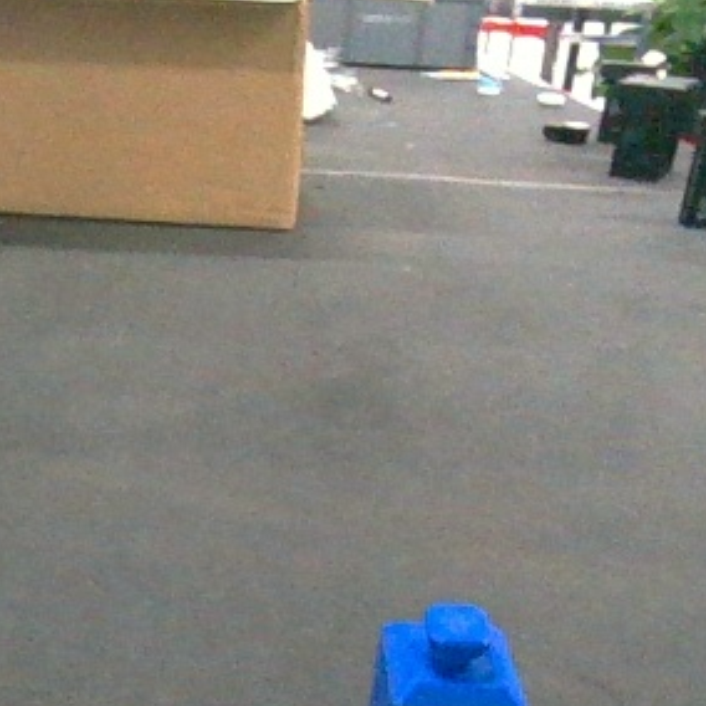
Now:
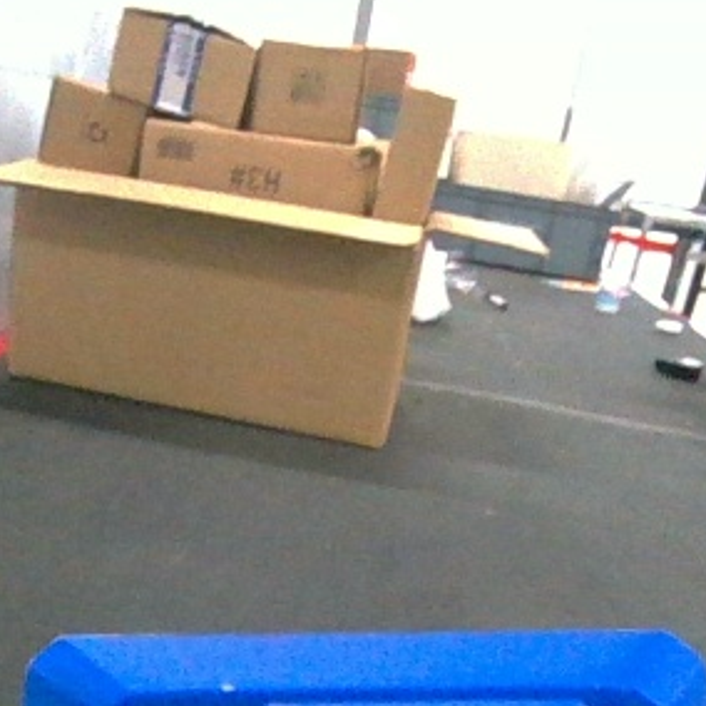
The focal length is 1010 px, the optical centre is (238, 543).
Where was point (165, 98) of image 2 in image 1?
out of view
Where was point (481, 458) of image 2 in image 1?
[390, 228]
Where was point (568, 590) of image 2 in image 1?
[493, 324]
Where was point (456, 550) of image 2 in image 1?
[382, 304]
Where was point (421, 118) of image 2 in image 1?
out of view
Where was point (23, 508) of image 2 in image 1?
out of view
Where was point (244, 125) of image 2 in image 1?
out of view
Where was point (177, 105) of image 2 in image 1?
out of view
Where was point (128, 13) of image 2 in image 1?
out of view
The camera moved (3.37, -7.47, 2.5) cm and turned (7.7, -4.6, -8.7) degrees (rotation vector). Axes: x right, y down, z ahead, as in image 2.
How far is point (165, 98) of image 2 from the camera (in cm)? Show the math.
In image 1: out of view, so can't triangulate
Depth by eye ≈ 109.1 cm
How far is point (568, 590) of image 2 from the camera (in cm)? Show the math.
In image 1: (493, 324)
Lens distortion: small
With the camera's turn undone = (493, 324) rotated by (-7.7, 4.6, 8.7) degrees = (596, 506)
Disparity in y = 506 - 590 = -84 px
Pixels from centre = 506 - 543 = -37 px
Depth = (focal length · move down - pixels from centre · move ahead) / disparity = (1010 · (-7.47) - (-37) · 2.5) / (-84) = (-7544.7 - (-92.5)) / (-84) = -7452.2 / (-84) = 88.7 cm
